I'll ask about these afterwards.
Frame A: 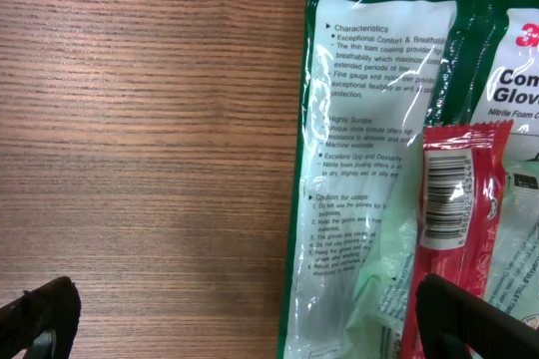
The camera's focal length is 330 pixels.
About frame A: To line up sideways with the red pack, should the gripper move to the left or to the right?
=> Right.
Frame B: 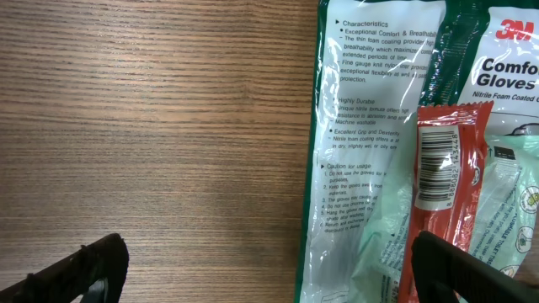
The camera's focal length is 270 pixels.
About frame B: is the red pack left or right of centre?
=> Right.
